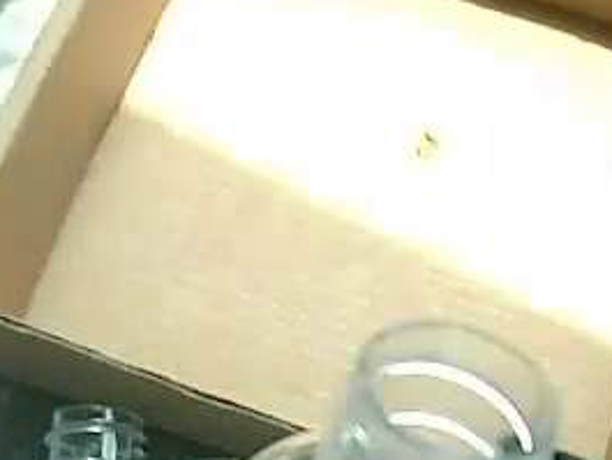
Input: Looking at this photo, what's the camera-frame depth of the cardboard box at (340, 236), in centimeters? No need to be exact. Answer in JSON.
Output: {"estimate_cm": 26}
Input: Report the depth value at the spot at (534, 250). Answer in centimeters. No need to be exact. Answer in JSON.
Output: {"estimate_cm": 26}
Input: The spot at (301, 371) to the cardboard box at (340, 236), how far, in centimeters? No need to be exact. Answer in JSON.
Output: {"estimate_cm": 4}
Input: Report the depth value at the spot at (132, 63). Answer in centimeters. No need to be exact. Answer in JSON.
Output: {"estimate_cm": 27}
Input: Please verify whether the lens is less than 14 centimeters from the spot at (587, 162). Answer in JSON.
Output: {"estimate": false}
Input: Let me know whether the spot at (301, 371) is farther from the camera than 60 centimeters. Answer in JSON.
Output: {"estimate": false}
